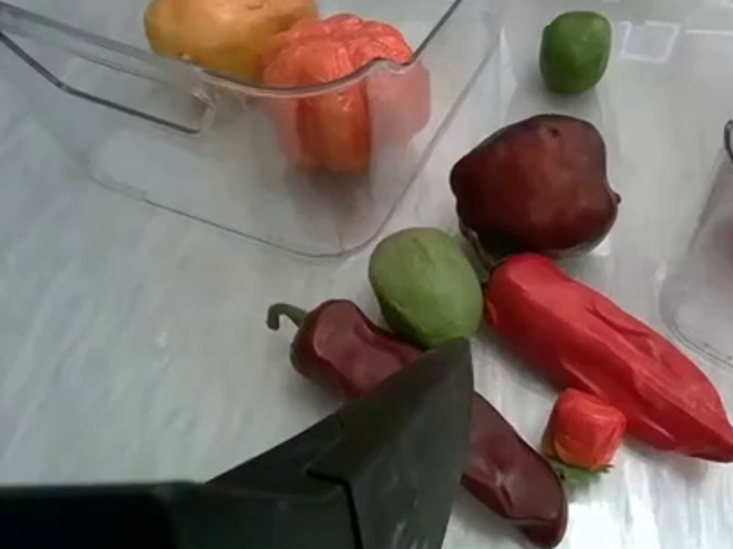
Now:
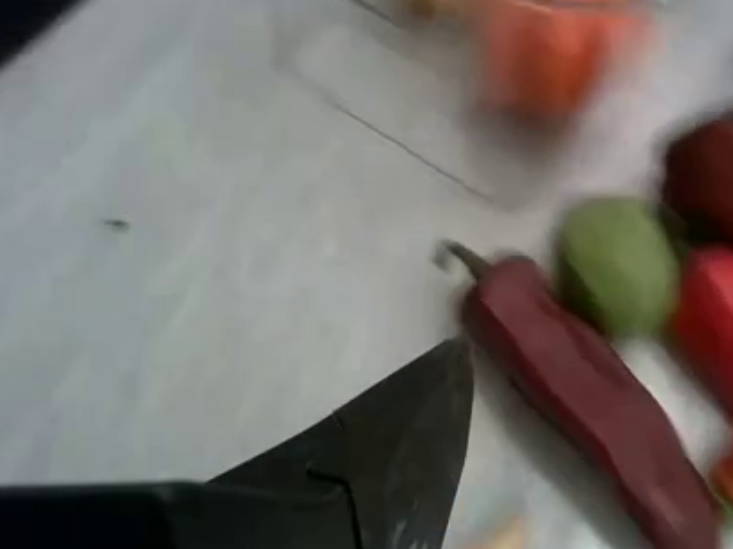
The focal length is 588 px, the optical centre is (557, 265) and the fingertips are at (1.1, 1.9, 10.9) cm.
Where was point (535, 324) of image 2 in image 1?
[361, 357]
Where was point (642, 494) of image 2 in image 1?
[487, 480]
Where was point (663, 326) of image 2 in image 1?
[482, 332]
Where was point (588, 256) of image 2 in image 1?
[398, 286]
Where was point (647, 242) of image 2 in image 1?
[451, 262]
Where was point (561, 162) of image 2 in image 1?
[373, 208]
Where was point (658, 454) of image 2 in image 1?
[495, 442]
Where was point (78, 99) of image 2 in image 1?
out of view
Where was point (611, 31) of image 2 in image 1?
[380, 94]
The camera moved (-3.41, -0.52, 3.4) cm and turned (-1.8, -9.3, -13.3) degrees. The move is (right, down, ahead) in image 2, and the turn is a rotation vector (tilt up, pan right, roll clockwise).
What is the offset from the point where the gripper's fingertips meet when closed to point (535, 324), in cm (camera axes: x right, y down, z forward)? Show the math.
Match in image 1: (361, 357)
Lens distortion: small
With the camera's turn undone = (361, 357) rotated by (1.8, 9.3, 13.3) degrees = (449, 300)
Shift in x = 449 - 535 = -86 px
Pixels from centre = 449 - 557 = -108 px
Depth = (focal length * move right - pixels from centre * move ahead) / shift = (588 * (-3.41) - (-108) * 3.4) / (-86) = (-2005.08 - (-367.2)) / (-86) = -1637.88 / (-86) = 19.0 cm
Right of the camera = (x - centre x) * depth / focal length = (535 - 557) * 19.0 / 588 = -0.7 cm
Down from the camera = (y - centre y) * depth / focal length = (324 - 265) * 19.0 / 588 = 1.9 cm
Offset = (right, down, depth) - fingertips = (-0.7, 1.9, 19.0) - (1.1, 1.9, 10.9) = (-1.8, 0.0, 8.1) cm
Would the fingertips close on that exact spot? no
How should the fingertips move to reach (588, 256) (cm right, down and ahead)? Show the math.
Match in image 1: (398, 286)
Lens distortion: small
With the camera's turn undone = (398, 286) rotated by (1.8, 9.3, 13.3) degrees = (498, 242)
Shift in x = 498 - 588 = -90 px
Pixels from centre = 498 - 557 = -59 px
Depth = (focal length * move right - pixels from centre * move ahead) / shift = (588 * (-3.41) - (-59) * 3.4) / (-90) = (-2005.08 - (-200.6)) / (-90) = -1804.48 / (-90) = 20.0 cm
Right of the camera = (x - centre x) * depth / focal length = (588 - 557) * 20.0 / 588 = 1.1 cm
Down from the camera = (y - centre y) * depth / focal length = (256 - 265) * 20.0 / 588 = -0.3 cm
Offset = (right, down, depth) - fingertips = (1.1, -0.3, 20.0) - (1.1, 1.9, 10.9) = (0.0, -2.2, 9.1) cm
Would the fingertips close on that exact spot? no
